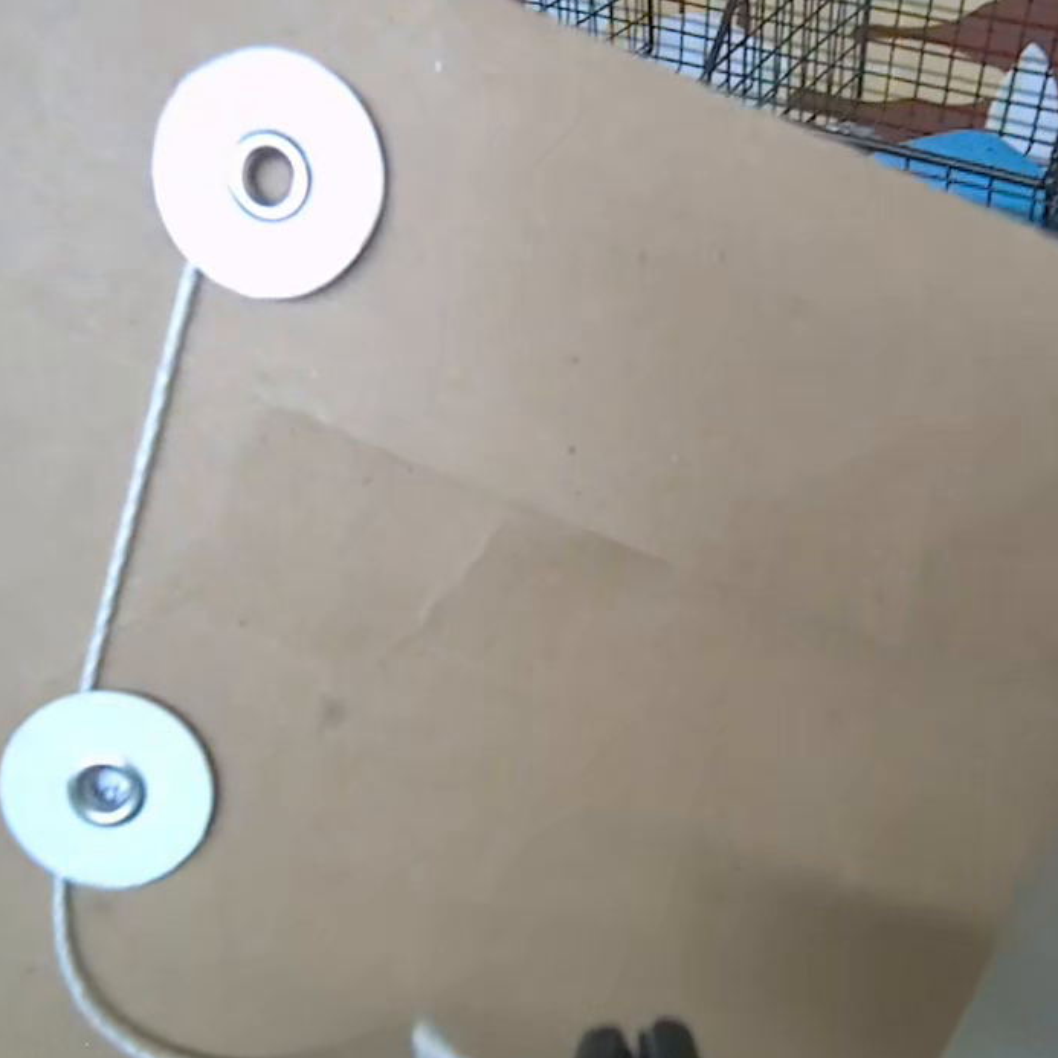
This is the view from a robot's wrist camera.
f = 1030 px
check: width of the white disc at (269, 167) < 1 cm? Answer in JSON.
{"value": false}
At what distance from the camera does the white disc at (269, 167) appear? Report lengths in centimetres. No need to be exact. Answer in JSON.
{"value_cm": 12}
